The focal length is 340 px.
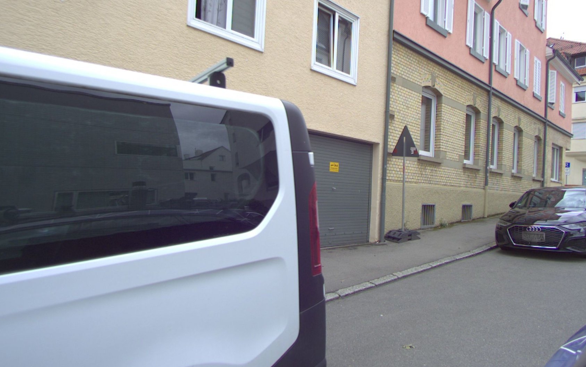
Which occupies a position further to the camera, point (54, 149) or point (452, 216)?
point (452, 216)

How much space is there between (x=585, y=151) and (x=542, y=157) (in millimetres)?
17389

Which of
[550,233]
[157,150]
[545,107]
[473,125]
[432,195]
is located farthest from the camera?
[545,107]

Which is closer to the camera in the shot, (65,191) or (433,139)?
(65,191)

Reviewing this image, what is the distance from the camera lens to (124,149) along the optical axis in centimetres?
122

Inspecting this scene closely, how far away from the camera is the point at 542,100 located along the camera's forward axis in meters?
16.6

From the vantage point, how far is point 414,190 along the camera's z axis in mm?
9416

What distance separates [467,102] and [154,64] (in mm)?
12261

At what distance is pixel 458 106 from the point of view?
1113 centimetres

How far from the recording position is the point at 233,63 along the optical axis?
1598 mm

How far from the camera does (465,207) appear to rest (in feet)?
39.6

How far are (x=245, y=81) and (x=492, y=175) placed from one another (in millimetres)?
13904

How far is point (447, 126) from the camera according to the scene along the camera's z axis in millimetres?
10652

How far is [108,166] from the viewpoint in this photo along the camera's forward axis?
3.84ft

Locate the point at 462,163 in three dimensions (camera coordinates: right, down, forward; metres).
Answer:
(5.62, -0.65, 11.37)

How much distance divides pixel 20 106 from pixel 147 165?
1.33 feet

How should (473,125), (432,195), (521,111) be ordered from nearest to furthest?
(432,195)
(473,125)
(521,111)

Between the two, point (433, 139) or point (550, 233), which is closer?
point (550, 233)

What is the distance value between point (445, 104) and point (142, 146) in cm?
1090

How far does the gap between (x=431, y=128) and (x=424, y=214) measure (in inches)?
102

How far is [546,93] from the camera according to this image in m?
16.9

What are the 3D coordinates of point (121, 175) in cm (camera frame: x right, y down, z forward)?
(-59, -3, 119)

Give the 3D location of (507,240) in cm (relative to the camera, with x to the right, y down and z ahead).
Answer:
(476, 121, 763)
